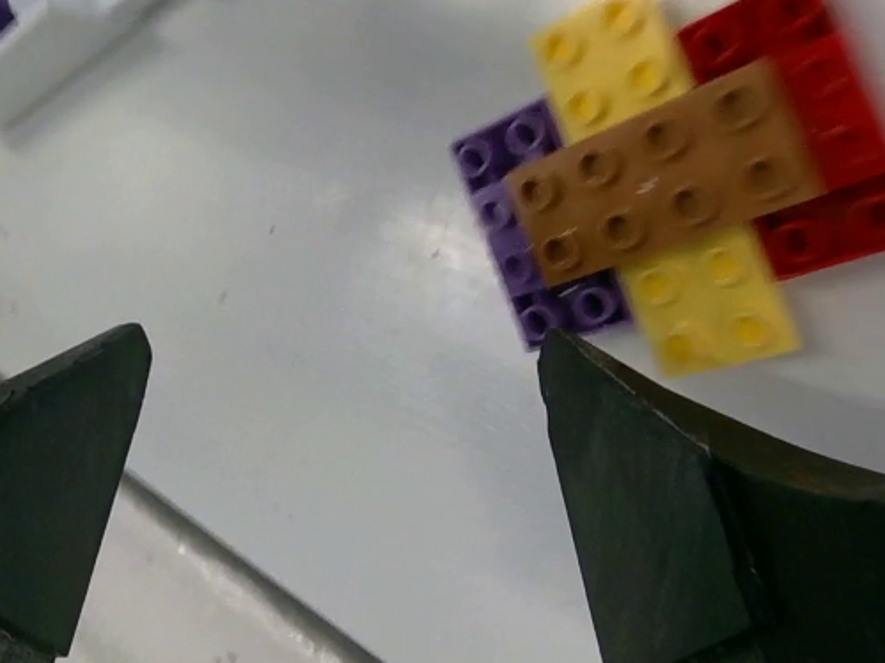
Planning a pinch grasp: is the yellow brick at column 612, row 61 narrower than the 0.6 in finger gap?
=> no
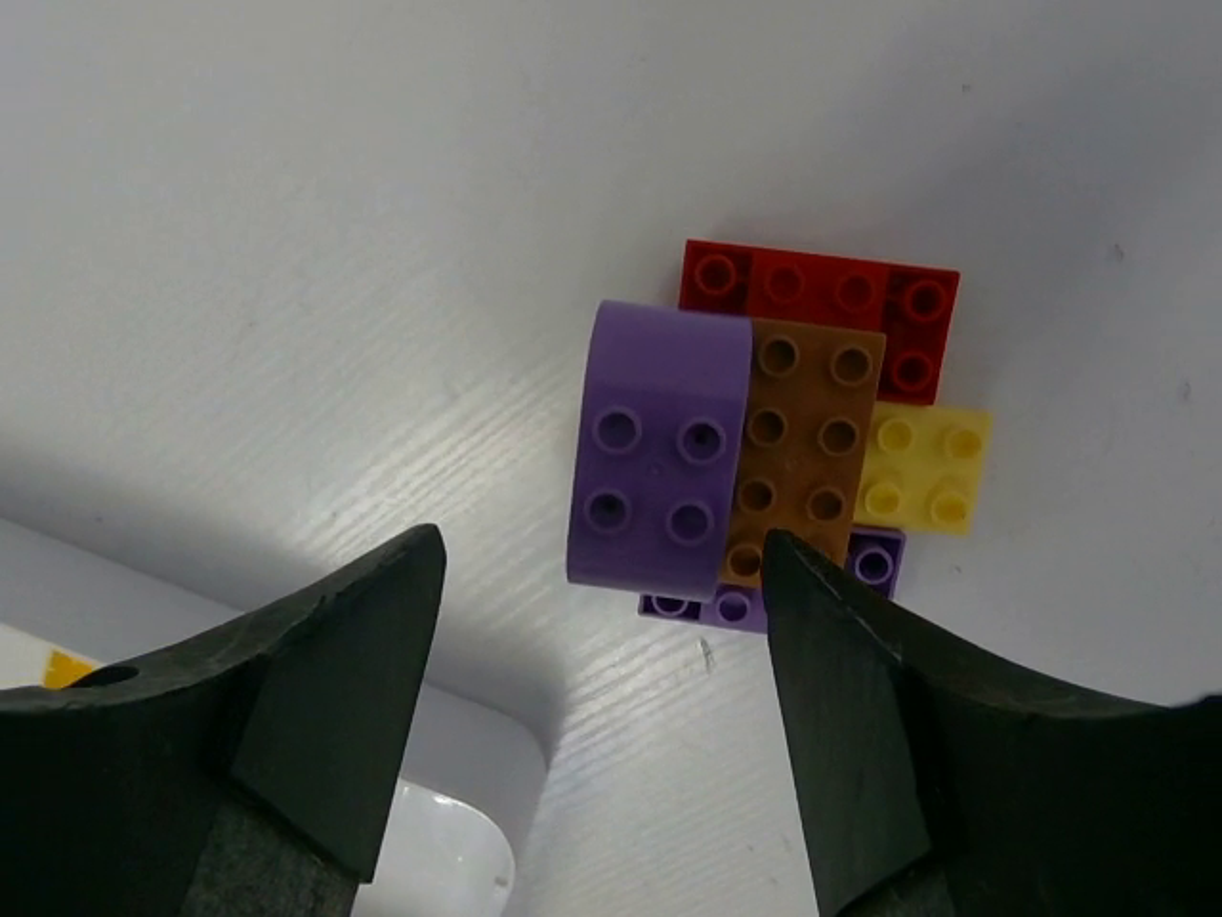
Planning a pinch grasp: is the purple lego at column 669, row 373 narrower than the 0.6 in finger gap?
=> no
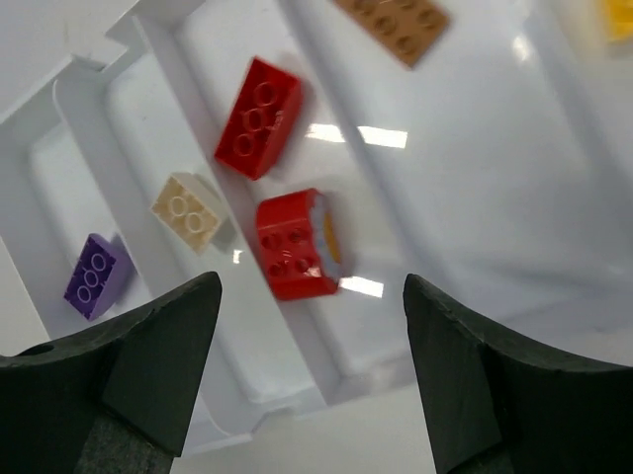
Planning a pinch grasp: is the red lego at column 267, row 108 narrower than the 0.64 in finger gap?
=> no
